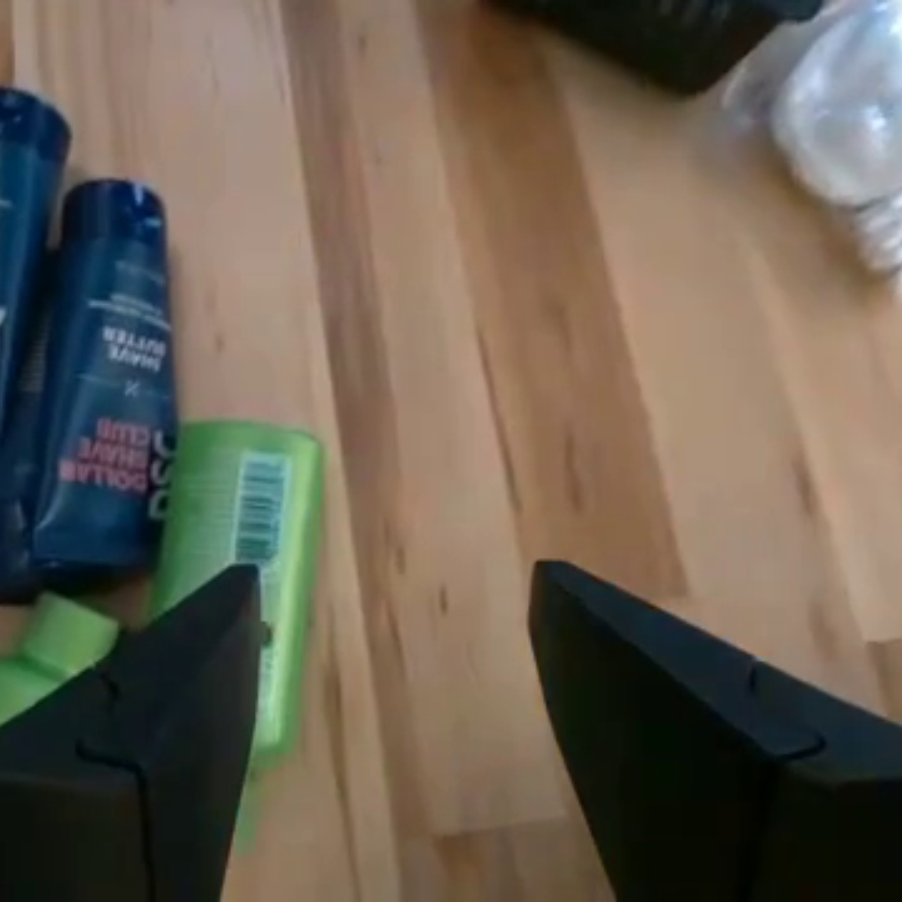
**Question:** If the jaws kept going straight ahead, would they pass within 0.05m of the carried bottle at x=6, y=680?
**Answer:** no

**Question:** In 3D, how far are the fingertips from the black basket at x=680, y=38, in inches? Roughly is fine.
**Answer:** Straight-line range from the fingertips to the black basket at x=680, y=38: 8in.

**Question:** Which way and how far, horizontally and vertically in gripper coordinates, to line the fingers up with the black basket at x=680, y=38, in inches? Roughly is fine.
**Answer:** To center the black basket at x=680, y=38 on the tool axis, the gripper moves 4in to the right and 3in up.

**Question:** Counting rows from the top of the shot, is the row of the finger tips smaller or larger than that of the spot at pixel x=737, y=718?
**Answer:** The row number is smaller for the finger tips.

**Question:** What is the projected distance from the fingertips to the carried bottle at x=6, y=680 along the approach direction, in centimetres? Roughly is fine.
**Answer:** In the gripper's forward direction, the gap from the tips to the carried bottle at x=6, y=680 measures 6cm.

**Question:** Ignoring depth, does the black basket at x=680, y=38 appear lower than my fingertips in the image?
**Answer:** No.

